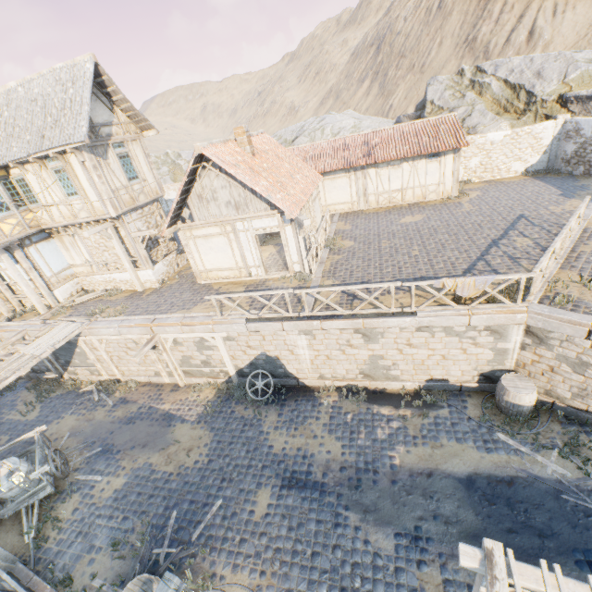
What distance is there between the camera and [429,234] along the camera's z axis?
14.8 metres

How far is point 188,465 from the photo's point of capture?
33.6 ft

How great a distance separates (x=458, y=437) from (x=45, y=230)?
20287mm

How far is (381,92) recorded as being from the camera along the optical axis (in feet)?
171

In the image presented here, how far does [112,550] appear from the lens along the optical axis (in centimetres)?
829

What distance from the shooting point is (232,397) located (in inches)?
493

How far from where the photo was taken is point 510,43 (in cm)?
3559

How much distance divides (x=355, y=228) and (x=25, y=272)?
707 inches

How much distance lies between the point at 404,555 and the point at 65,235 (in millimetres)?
19437

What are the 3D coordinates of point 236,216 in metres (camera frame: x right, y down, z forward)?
(-2.56, -3.39, 12.68)

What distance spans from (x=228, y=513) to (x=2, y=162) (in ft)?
55.1

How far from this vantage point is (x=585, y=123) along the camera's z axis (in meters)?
17.0

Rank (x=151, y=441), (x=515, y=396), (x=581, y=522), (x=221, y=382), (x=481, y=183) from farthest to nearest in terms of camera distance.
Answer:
(x=481, y=183), (x=221, y=382), (x=151, y=441), (x=515, y=396), (x=581, y=522)

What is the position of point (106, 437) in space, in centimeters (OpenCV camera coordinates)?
(-765, 575, 1198)

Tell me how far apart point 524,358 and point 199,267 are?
1359cm

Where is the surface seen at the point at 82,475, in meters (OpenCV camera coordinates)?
(-7.70, 6.50, 10.69)

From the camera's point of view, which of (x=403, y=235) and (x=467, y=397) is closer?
(x=467, y=397)

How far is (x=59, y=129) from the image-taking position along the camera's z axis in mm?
12031

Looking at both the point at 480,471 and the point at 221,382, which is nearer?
the point at 480,471

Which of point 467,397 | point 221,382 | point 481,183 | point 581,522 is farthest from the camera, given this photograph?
point 481,183

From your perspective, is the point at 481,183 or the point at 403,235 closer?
the point at 403,235

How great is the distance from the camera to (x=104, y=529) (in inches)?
353

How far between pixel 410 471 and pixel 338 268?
814cm
